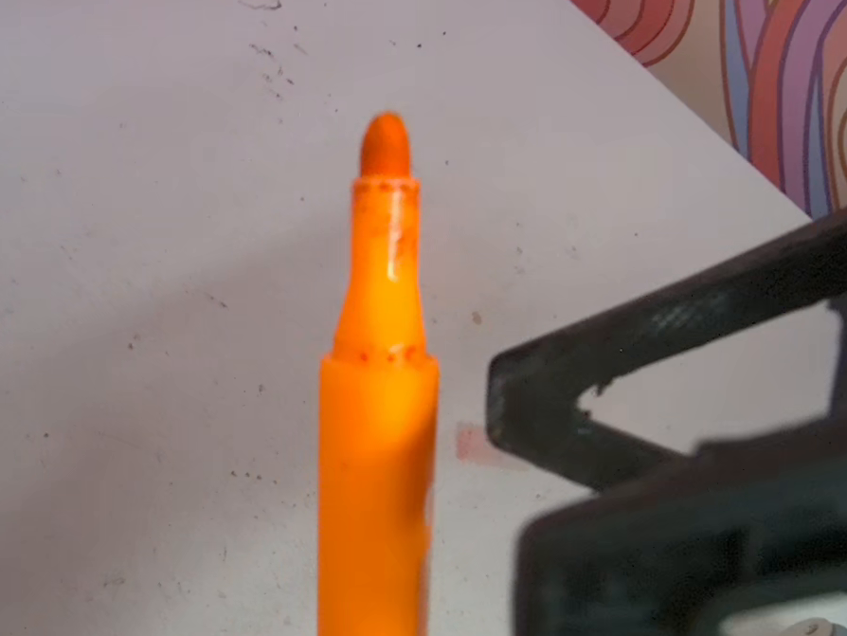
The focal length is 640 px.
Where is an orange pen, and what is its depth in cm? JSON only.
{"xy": [376, 445], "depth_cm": 7.4}
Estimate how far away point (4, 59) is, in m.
0.363
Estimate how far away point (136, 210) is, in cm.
33.6
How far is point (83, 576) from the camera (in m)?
0.249
